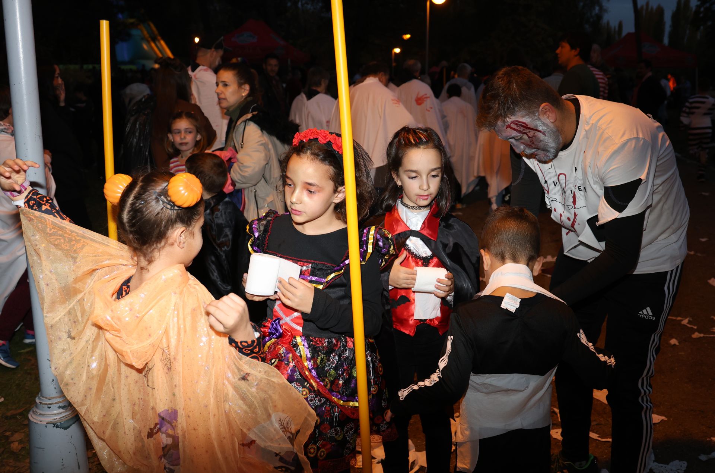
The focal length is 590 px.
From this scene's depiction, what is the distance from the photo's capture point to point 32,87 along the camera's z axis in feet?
8.66

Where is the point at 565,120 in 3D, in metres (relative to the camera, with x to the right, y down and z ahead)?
(0.95, -0.53, 2.70)

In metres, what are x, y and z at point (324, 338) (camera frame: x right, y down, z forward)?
(-0.14, 0.43, 2.49)

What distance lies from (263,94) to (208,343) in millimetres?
4705

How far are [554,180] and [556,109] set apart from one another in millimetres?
402

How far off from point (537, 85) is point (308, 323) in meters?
1.45

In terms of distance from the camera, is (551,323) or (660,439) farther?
(660,439)

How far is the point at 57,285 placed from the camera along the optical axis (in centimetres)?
242

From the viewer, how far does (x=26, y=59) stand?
2.61 meters

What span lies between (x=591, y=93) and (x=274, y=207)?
11.4 feet

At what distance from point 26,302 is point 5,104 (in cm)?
161

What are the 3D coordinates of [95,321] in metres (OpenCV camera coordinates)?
(-0.91, 0.30, 2.06)

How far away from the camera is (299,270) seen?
7.66 feet

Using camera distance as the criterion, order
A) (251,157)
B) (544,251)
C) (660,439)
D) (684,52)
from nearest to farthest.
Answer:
(660,439)
(251,157)
(544,251)
(684,52)

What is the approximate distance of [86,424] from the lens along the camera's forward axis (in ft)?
7.59

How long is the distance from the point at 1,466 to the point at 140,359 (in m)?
2.20

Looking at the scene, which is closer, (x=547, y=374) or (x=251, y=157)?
(x=547, y=374)

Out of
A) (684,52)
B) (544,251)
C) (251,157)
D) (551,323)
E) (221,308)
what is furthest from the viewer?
(684,52)

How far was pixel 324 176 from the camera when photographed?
252 centimetres

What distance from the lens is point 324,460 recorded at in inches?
97.9

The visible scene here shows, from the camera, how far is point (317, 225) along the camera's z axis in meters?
2.61

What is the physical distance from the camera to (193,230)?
2.24m

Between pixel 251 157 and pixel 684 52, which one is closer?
pixel 251 157
